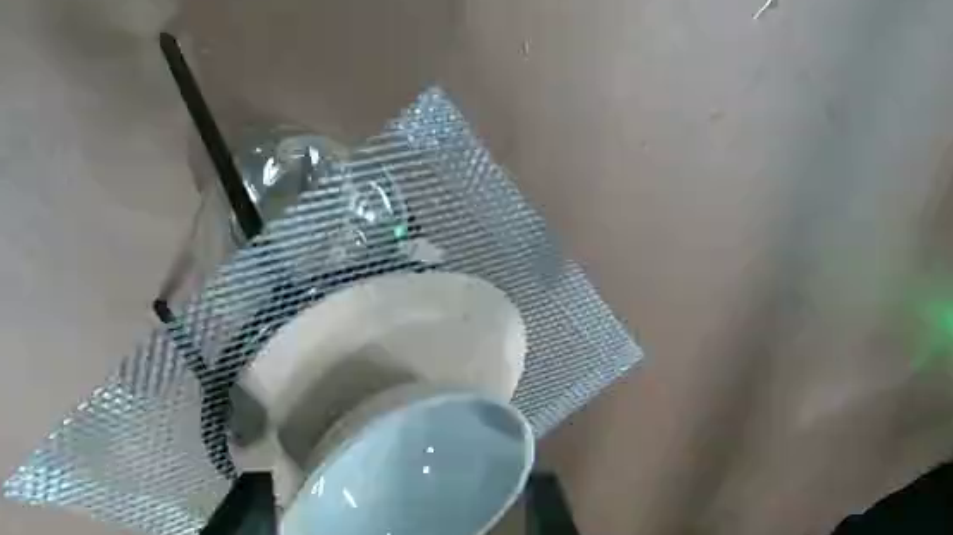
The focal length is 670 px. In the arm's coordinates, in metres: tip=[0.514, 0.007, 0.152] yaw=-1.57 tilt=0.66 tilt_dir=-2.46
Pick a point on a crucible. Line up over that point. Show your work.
Crucible: at (401, 455)
Spot straight below the gripper: (402, 499)
Error right in the image: about 0.000 m
Error up in the image: about 0.015 m
Image right, in the arm's axes = (cos(yaw), sin(yaw)) = (cos(-1.57), sin(-1.57)) = (0.001, -1.000)
Image up, in the arm's axes = (-sin(yaw), cos(yaw)) = (1.000, 0.001)
Move = error right * image right + error up * image up = 0.000 * (0.001, -1.000) + 0.015 * (1.000, 0.001) = (0.015, 0.000) m
Goal = tip + move = (0.514, 0.007) + (0.015, 0.000) = (0.529, 0.007) m
Distance to move = sqrt(0.015^2 + 0.000^2) = 0.015 m
Lined up before the move (within 0.02 m)? 0.015 < 0.02, so yes
